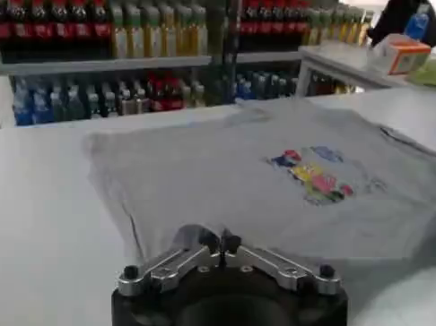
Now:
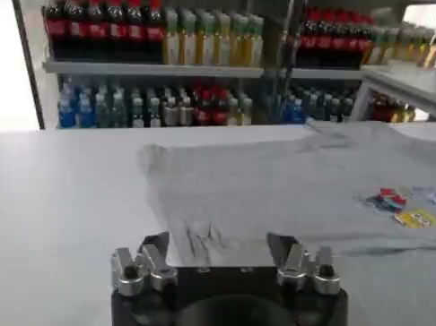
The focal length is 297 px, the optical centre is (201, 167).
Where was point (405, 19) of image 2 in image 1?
[341, 0]
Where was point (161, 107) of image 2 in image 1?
[118, 100]
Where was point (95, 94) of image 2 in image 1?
[50, 93]
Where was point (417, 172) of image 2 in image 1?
[321, 135]
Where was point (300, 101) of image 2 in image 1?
[249, 84]
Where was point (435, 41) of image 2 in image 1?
[365, 20]
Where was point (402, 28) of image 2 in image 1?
[335, 9]
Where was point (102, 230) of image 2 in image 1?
[51, 203]
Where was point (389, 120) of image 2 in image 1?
[333, 95]
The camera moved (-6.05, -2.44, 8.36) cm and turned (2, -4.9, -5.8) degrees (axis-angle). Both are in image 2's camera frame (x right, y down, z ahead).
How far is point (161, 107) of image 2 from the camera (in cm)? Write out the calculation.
Match in image 1: (118, 100)
Lens distortion: small
With the camera's turn undone = (118, 100) rotated by (-2, 4.9, 5.8) degrees = (152, 105)
Disparity in x = 152 - 161 = -9 px, too small to triangulate
Depth by eye: about 129.3 cm
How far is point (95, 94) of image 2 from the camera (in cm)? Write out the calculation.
Match in image 1: (50, 93)
Lens distortion: small
With the camera's turn undone = (50, 93) rotated by (-2, 4.9, 5.8) degrees = (89, 94)
Disparity in x = 89 - 95 = -6 px, too small to triangulate
Depth by eye: about 127.4 cm
